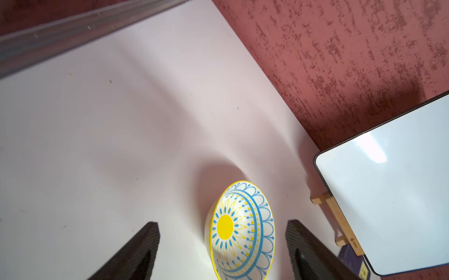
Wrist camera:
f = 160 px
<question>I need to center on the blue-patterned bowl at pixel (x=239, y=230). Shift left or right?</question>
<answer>Going by the photo, right.</answer>
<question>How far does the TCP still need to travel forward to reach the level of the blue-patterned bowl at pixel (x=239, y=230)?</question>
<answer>3.9 inches ahead.</answer>
